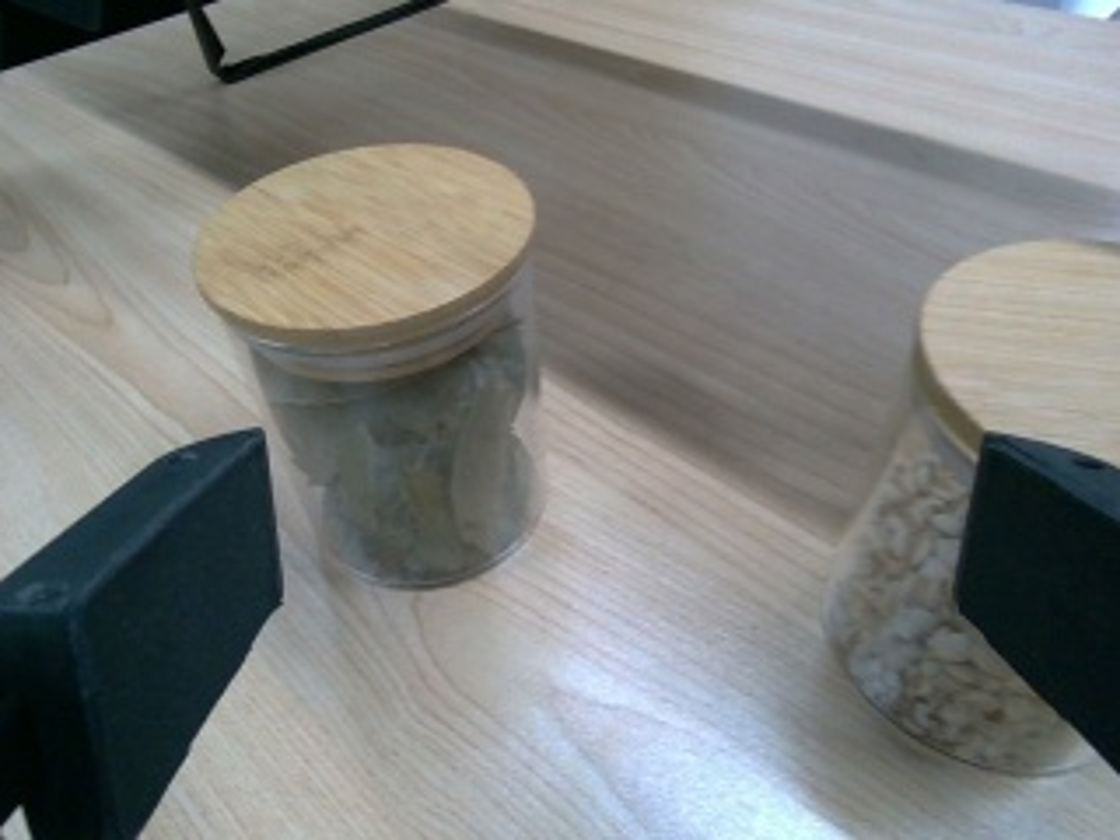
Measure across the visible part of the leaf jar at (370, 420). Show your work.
Real size: about 10.3 cm
Opposite edges: (362, 149), (375, 583)
Size in pixels = sqrt((375 - 362)^2 + (583 - 149)^2) = 434 px
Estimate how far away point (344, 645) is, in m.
0.180
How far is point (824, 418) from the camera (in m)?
0.223
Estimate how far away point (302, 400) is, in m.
0.147
